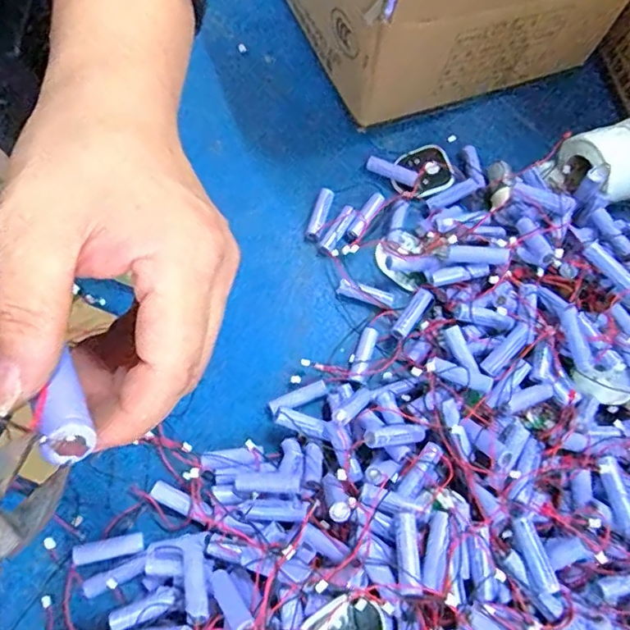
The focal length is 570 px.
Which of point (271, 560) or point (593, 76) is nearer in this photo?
point (271, 560)

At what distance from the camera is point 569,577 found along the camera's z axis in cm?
41.2

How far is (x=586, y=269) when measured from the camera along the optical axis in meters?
0.480

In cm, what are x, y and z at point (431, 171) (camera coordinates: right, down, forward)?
(11.4, -14.0, 55.5)

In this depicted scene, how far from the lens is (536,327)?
0.459 m

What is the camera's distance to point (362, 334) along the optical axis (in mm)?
498

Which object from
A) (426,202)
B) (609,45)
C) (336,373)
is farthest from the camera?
(609,45)

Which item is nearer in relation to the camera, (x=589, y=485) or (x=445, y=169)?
(x=589, y=485)

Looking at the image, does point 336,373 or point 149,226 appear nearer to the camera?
point 149,226

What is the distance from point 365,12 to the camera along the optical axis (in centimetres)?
45.1

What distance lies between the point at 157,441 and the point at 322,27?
0.399 m

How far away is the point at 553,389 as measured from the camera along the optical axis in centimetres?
46.1

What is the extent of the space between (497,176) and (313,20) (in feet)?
0.759

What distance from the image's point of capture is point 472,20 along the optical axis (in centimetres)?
46.5

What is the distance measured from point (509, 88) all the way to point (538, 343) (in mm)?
290

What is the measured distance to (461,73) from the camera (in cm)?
52.5

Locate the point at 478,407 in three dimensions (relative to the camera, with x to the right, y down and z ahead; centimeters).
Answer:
(12.9, 7.3, 44.6)

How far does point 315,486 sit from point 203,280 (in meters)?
0.303

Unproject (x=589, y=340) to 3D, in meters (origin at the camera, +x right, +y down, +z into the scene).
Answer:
(0.219, 0.020, 0.452)

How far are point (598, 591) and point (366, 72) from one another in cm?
44.4

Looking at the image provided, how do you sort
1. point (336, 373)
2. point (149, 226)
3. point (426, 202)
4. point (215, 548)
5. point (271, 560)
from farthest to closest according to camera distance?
point (426, 202) → point (336, 373) → point (215, 548) → point (271, 560) → point (149, 226)

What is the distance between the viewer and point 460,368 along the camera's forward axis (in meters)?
0.444

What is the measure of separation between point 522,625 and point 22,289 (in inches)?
15.04
